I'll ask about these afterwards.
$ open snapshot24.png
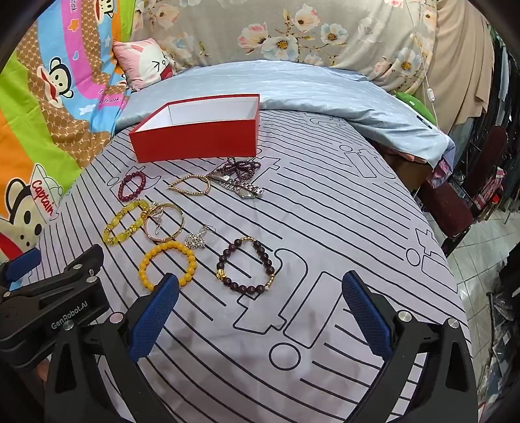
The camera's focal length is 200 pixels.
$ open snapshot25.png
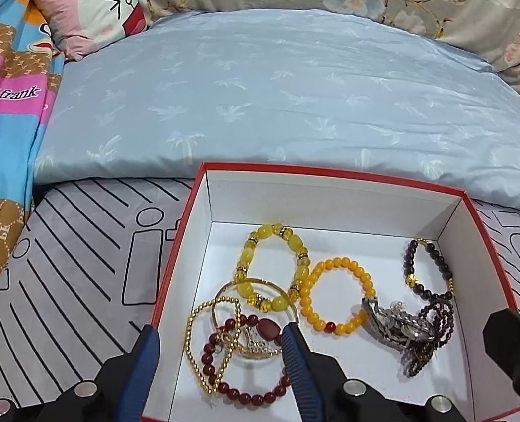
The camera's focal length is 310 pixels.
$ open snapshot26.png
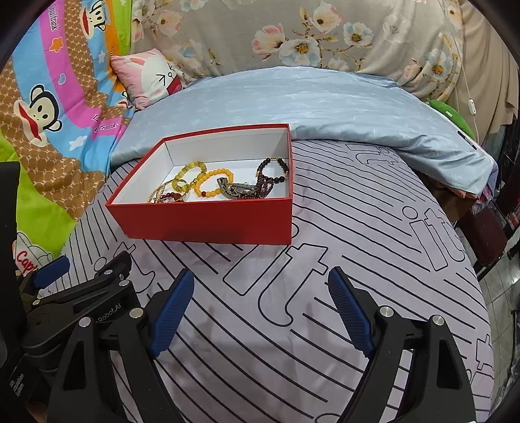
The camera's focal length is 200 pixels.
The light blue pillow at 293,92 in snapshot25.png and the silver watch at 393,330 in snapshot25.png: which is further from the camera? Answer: Of the light blue pillow at 293,92 in snapshot25.png and the silver watch at 393,330 in snapshot25.png, the one with the larger depth is the light blue pillow.
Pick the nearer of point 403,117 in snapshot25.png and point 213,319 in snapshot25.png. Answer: Out of point 403,117 in snapshot25.png and point 213,319 in snapshot25.png, closest to the camera is point 213,319 in snapshot25.png.
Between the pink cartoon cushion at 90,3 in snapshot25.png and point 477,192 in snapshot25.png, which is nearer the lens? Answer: Of point 477,192 in snapshot25.png and the pink cartoon cushion at 90,3 in snapshot25.png, the camera is closer to point 477,192 in snapshot25.png.
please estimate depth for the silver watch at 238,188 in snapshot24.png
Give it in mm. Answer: The range from the camera to the silver watch at 238,188 in snapshot24.png is 268 mm.
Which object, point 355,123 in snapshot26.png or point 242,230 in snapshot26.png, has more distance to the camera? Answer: Of the two, point 355,123 in snapshot26.png and point 242,230 in snapshot26.png, the farther is point 355,123 in snapshot26.png.
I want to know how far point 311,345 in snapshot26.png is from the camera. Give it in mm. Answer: Along the camera's viewing axis, point 311,345 in snapshot26.png is 144 mm out.
